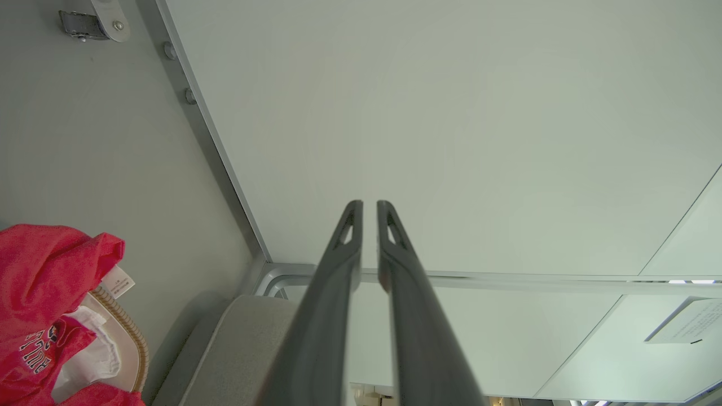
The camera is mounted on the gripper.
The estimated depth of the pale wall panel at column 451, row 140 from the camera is 576 mm.
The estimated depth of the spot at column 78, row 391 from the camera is 332 mm.
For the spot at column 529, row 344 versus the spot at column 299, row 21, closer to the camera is the spot at column 299, row 21.
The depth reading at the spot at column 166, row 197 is 586 mm.
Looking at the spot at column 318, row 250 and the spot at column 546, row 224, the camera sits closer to the spot at column 546, row 224.
